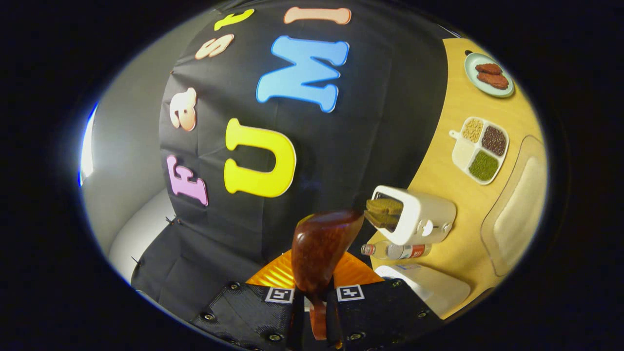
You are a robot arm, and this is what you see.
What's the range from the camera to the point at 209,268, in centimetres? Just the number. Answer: 68.6
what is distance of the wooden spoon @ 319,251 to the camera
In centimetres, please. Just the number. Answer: 6.3
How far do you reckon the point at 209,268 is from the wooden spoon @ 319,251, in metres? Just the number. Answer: 1.108
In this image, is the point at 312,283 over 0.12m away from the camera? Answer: No
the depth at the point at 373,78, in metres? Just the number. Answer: 0.387
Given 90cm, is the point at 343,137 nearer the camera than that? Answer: Yes
